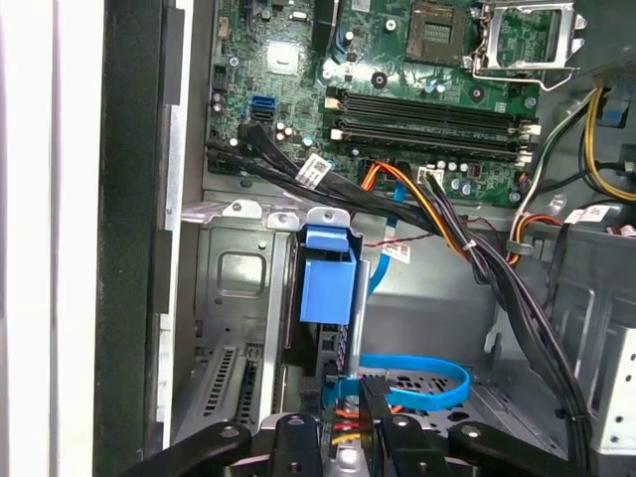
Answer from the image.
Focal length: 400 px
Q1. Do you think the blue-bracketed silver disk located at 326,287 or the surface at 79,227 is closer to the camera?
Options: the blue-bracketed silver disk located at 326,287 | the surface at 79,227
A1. the surface at 79,227

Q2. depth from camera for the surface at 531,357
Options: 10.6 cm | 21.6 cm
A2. 21.6 cm

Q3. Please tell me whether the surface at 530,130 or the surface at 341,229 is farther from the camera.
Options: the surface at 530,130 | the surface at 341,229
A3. the surface at 530,130

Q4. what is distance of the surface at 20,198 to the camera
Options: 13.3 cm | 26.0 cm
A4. 13.3 cm

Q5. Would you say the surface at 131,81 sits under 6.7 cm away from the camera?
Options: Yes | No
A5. No

